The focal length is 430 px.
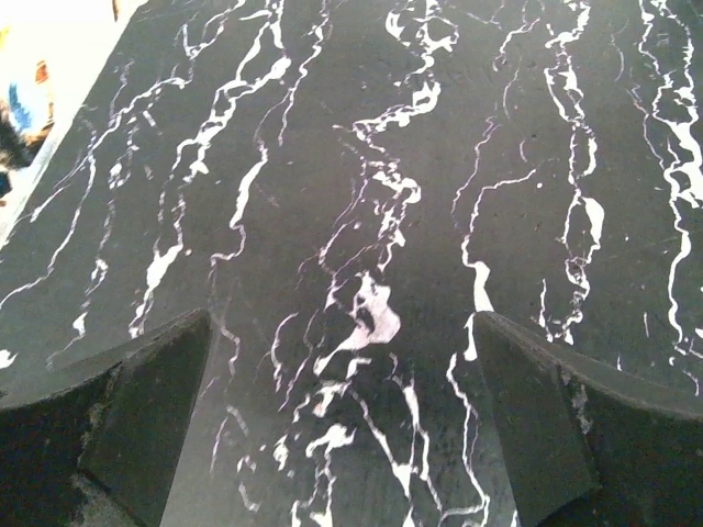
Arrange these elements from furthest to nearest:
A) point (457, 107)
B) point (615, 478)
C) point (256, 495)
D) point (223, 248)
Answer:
1. point (457, 107)
2. point (223, 248)
3. point (256, 495)
4. point (615, 478)

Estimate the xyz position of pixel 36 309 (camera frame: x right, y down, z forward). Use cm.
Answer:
(-17.7, 2.4, 24.5)

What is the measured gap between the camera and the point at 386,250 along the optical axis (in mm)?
236

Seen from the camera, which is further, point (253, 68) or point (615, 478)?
point (253, 68)

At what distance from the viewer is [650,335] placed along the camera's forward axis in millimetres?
203

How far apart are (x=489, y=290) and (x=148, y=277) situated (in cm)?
18.8

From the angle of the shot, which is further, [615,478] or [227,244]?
[227,244]

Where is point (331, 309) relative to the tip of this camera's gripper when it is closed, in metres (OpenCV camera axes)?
(-0.005, 0.003, 0.077)

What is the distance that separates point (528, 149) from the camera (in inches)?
9.99

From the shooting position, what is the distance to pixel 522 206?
0.782 feet

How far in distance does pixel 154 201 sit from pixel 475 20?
0.836ft

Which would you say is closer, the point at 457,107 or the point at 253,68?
the point at 457,107

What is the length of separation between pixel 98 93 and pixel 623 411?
1.210 ft

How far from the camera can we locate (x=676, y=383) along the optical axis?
0.632 feet

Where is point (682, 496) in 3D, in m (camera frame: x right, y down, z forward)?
(0.048, 0.033, 0.061)

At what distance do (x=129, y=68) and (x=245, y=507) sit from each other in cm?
31.4

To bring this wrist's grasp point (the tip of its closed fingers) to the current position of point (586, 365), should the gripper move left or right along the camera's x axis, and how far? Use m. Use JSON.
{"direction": "right", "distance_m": 0.055}

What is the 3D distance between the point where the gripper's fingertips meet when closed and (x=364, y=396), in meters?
0.072

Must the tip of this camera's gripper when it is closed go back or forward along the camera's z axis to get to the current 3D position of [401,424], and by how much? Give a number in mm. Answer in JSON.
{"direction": "forward", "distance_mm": 49}

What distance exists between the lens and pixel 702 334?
0.200m

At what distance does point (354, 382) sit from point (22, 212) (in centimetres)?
24.2

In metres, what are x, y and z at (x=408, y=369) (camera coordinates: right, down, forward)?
(0.031, 0.049, 0.209)

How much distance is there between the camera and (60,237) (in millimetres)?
265

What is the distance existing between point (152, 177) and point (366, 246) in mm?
149

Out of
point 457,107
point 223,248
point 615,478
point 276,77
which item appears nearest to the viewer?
point 615,478

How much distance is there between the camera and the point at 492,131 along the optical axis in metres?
0.262

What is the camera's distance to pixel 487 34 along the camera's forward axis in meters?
0.298
